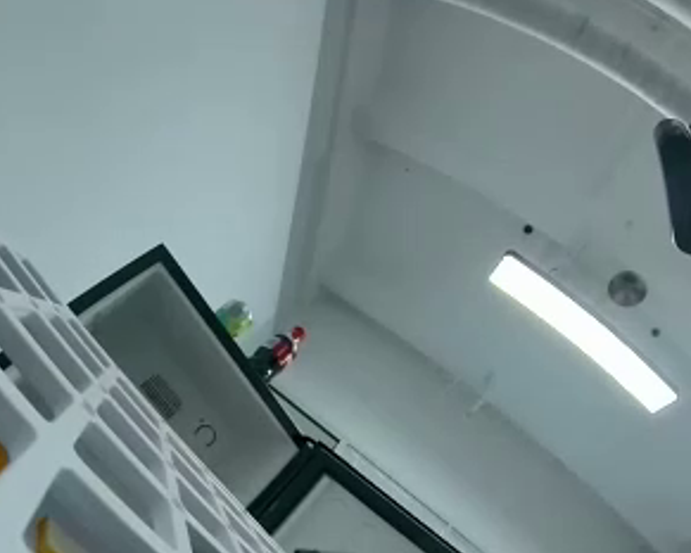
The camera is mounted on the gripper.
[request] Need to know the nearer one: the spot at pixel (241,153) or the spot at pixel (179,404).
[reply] the spot at pixel (179,404)
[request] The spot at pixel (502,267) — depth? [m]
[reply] 1.8 meters
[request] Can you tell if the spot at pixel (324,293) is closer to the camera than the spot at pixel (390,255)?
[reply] no
